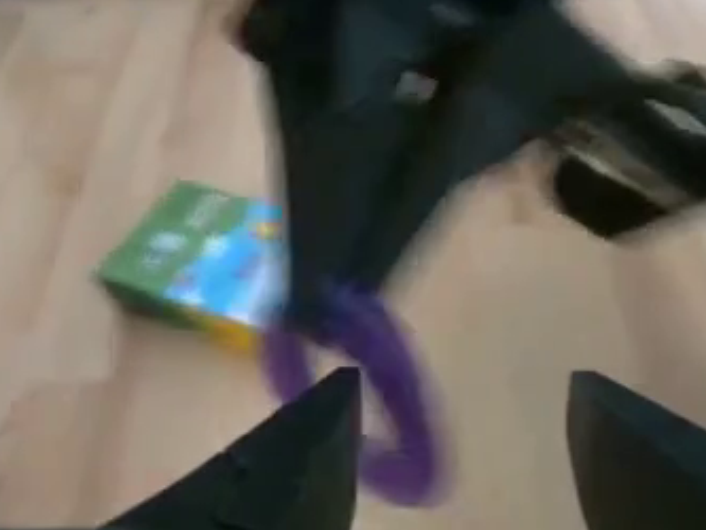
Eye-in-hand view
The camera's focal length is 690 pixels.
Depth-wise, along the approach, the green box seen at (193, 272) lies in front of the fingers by 0.22 metres.
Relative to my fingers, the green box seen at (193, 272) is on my left.
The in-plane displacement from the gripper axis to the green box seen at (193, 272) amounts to 0.12 metres to the left and 0.06 metres down.
